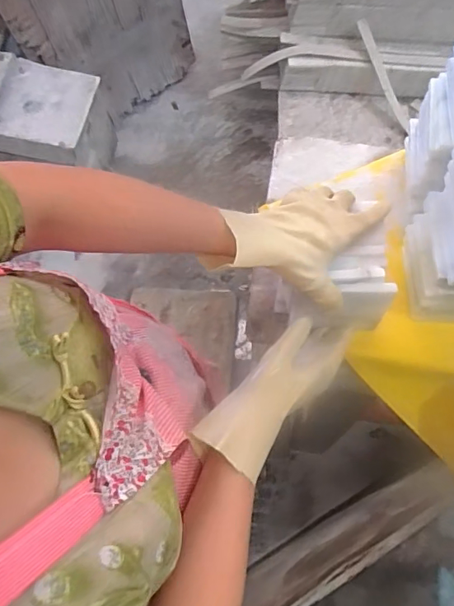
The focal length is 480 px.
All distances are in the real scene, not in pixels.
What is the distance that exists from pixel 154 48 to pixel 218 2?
53.4 centimetres

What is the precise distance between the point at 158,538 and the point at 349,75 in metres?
1.381

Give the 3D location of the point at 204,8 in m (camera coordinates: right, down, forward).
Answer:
(-0.092, -1.225, 1.929)

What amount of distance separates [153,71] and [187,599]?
5.526 feet

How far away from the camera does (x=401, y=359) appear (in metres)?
0.557

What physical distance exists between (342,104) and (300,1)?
0.995 ft

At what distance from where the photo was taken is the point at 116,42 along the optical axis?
1.501 m

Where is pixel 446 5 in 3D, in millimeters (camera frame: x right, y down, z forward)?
(581, -787, 1196)

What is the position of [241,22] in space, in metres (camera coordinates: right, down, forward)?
(0.045, -0.840, 1.388)

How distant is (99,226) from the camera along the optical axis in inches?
14.57

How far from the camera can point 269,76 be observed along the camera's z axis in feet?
4.616

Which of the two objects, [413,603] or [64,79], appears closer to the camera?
[413,603]

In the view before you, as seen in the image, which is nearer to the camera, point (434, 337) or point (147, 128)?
point (434, 337)

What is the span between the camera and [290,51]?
52.21 inches

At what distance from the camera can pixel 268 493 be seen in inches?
48.68

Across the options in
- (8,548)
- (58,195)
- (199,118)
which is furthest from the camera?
(199,118)

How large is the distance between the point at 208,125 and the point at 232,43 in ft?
1.053

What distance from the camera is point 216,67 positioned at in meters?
1.719

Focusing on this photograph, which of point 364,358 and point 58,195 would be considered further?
point 364,358

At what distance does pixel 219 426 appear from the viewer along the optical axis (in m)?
0.434

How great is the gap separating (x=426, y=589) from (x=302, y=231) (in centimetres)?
105.1

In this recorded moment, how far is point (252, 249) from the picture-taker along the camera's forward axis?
1.330 ft

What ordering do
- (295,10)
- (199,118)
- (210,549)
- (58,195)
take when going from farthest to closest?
(199,118) > (295,10) > (210,549) > (58,195)
